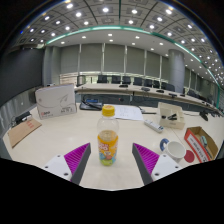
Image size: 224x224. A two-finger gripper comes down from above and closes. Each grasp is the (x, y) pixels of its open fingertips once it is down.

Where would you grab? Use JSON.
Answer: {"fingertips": [[96, 119], [119, 120]]}

